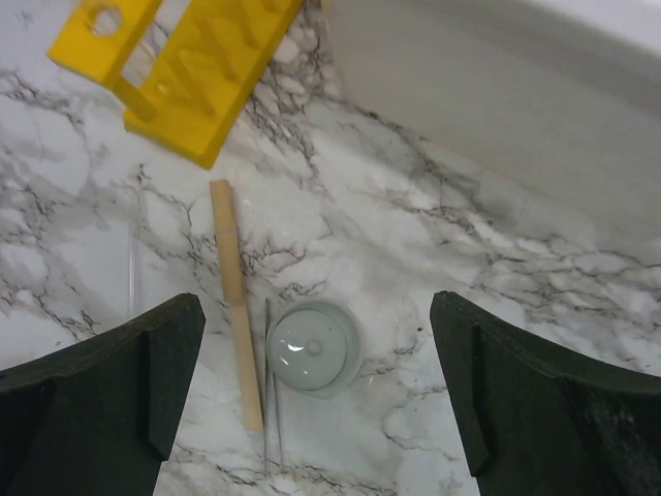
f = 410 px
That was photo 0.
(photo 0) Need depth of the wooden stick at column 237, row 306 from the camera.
about 11.3 in

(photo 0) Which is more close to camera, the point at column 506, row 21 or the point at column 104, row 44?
the point at column 506, row 21

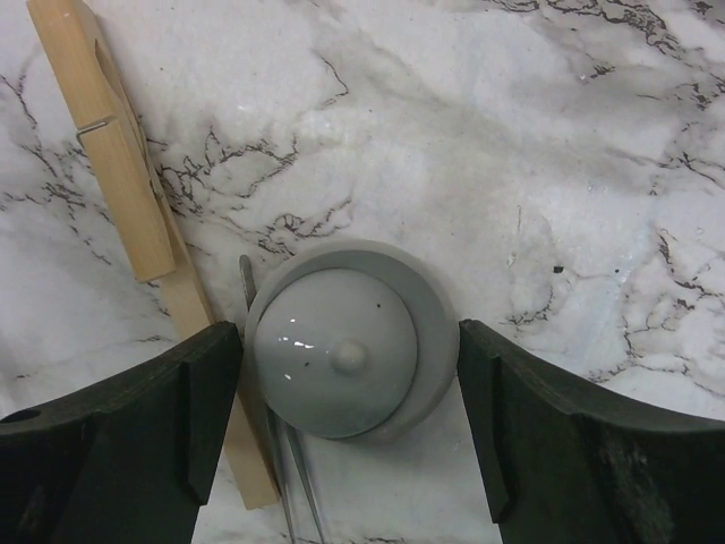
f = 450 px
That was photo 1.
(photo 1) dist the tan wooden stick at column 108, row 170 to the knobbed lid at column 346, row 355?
about 3.6 in

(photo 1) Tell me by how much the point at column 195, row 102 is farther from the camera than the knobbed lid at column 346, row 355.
about 0.9 in

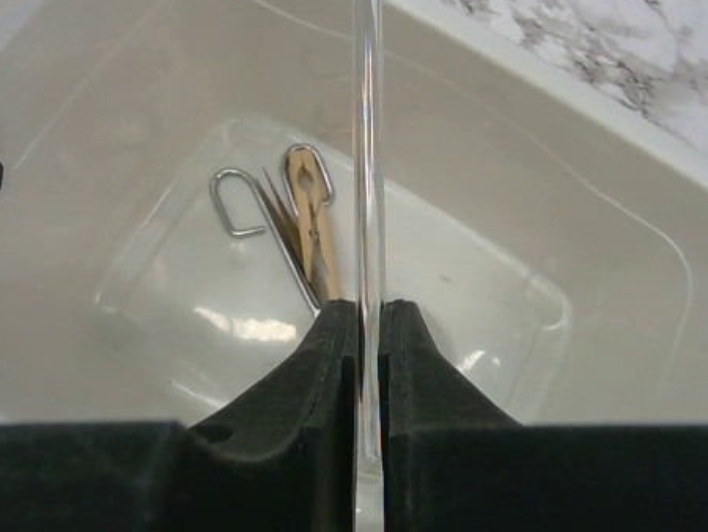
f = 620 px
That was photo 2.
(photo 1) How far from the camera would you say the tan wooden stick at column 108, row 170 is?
about 5.3 in

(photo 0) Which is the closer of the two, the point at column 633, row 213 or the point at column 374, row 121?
the point at column 633, row 213

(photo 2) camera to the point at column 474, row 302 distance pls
about 16.1 in

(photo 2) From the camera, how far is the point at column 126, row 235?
about 16.2 in

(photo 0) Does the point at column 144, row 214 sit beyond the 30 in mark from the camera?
no

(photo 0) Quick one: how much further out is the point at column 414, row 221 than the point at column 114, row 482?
about 8.3 in

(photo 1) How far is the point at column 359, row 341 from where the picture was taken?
about 5.0 in

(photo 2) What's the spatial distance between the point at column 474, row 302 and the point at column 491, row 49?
about 7.8 in

